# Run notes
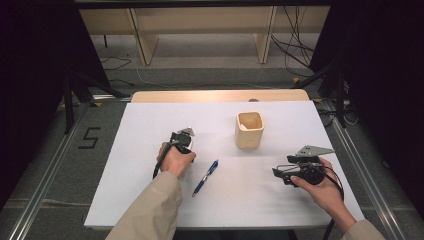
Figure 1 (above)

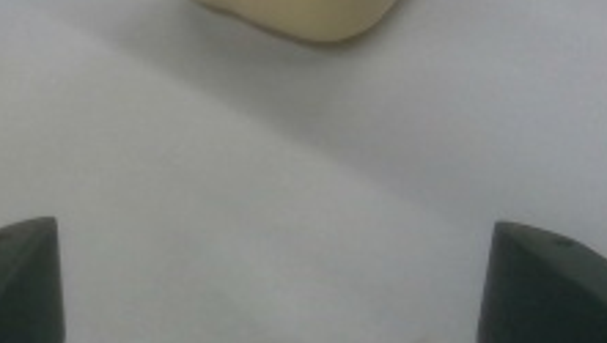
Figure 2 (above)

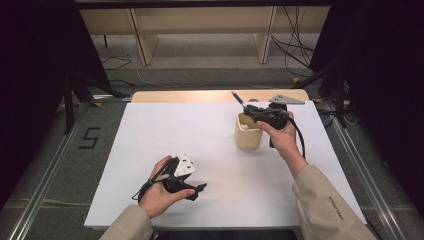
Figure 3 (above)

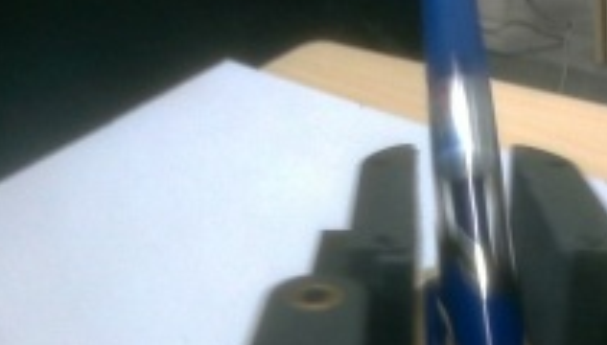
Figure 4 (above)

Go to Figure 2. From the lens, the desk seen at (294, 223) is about 17.1 cm away.
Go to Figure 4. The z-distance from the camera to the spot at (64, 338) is 34.0 cm.
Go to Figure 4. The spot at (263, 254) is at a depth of 34.7 cm.
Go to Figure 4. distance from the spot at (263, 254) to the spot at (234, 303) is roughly 3.5 cm
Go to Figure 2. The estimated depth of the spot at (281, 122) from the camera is 19.3 cm.
